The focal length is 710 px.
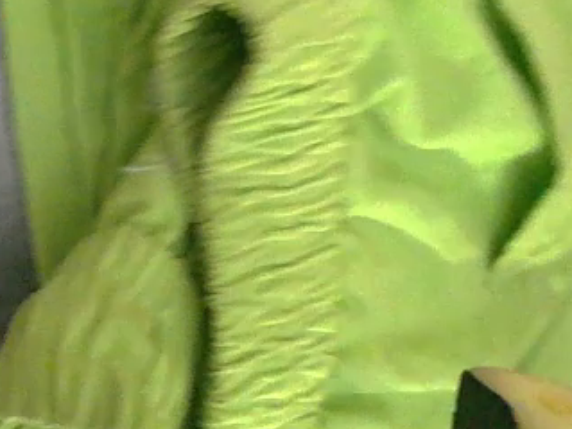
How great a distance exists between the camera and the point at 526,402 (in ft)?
0.281

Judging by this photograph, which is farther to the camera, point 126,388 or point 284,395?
point 284,395

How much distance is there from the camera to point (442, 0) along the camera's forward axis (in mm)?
196

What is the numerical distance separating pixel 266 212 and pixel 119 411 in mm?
55

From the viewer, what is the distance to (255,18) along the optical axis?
0.144 m

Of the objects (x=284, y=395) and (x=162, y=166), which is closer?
(x=162, y=166)

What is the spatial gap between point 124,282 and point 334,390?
0.283ft

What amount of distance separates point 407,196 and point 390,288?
2.8cm

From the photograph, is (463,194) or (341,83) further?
(463,194)

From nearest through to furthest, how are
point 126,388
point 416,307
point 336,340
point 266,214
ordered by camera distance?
point 126,388
point 266,214
point 336,340
point 416,307

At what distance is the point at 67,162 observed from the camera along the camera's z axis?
0.553 feet

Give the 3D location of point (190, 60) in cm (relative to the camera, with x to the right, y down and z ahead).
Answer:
(-2.1, -3.4, 15.0)

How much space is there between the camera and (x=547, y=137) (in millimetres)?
246

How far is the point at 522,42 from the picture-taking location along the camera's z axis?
0.227 meters

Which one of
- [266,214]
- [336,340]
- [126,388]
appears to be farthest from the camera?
[336,340]

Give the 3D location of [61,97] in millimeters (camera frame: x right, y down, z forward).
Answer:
(-54, -28, 164)

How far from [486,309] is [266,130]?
0.137 metres

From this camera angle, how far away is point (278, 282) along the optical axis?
174mm

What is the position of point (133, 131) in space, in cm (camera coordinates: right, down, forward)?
(-3.7, -2.0, 16.9)

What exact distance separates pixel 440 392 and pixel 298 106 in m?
0.127

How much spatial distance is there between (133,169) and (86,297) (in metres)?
0.033

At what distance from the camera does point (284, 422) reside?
7.46 inches

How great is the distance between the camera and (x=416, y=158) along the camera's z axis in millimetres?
212
